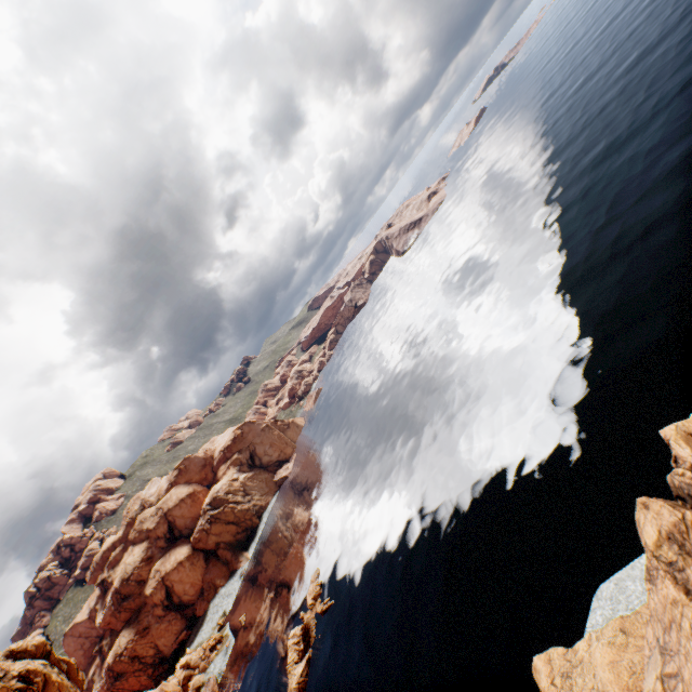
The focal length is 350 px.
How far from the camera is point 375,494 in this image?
54.6 metres

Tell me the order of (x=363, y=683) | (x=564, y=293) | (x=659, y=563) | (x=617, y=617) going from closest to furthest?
(x=659, y=563) < (x=617, y=617) < (x=363, y=683) < (x=564, y=293)

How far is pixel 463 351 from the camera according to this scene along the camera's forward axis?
188 ft

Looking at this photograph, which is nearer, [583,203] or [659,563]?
[659,563]

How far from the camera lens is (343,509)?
6084 cm

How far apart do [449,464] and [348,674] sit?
25201 mm

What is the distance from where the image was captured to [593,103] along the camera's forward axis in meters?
71.1

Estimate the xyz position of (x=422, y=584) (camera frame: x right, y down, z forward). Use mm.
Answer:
(8021, 25086, 36406)

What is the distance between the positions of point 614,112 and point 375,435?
71772 mm

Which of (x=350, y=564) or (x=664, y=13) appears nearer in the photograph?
(x=350, y=564)

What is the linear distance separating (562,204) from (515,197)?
73.6 feet

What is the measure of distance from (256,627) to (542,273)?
77.5 metres

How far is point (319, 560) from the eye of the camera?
57625mm

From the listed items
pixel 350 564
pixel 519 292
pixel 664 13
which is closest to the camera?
pixel 350 564

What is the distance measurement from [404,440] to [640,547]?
35.3 m

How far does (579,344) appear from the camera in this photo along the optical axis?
3719 cm

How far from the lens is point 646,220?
39.4 metres

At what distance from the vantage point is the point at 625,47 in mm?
73750

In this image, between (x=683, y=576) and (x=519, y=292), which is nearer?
(x=683, y=576)

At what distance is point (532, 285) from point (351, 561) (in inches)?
1888

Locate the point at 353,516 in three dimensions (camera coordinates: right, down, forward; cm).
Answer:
(115, 2792, 5672)

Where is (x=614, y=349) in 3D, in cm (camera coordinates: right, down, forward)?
(2568, 36, 3306)

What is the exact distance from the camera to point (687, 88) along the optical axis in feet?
155
